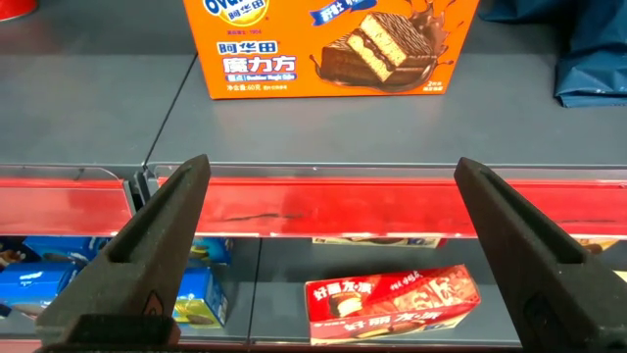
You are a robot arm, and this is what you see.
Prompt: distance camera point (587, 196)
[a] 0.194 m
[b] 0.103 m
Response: a

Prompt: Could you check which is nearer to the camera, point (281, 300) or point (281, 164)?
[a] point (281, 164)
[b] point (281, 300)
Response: a

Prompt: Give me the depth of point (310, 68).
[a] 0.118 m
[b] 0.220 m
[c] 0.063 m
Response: b

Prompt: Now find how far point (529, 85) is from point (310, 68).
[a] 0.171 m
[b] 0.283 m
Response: a

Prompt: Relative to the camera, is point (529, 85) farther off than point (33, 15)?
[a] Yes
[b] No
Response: b

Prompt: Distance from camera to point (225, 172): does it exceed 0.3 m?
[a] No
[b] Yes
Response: a

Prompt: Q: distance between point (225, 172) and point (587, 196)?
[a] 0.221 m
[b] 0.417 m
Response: a

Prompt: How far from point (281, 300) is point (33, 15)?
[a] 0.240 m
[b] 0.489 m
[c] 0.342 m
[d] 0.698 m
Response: b

